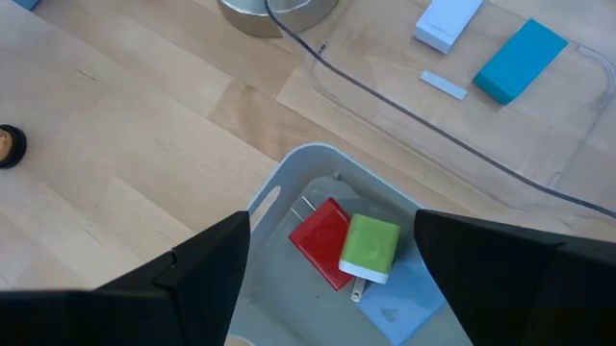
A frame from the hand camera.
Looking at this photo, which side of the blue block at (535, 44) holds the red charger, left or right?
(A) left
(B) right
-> (A) left
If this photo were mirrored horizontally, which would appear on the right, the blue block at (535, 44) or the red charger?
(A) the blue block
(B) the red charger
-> (B) the red charger
